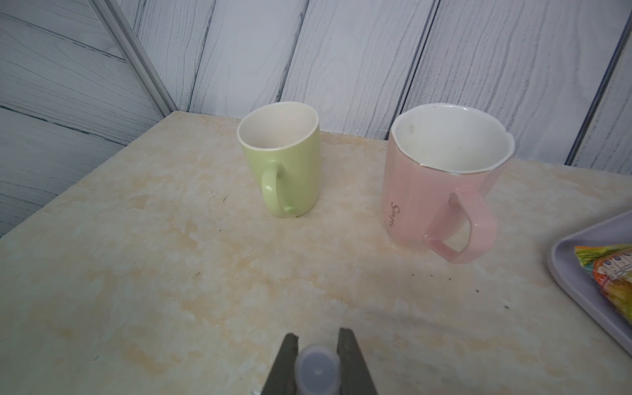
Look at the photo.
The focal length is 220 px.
Q: How far away is the lilac lipstick at <315, 371> from the hand's fingertips? In centimeters, please.
A: 2.2
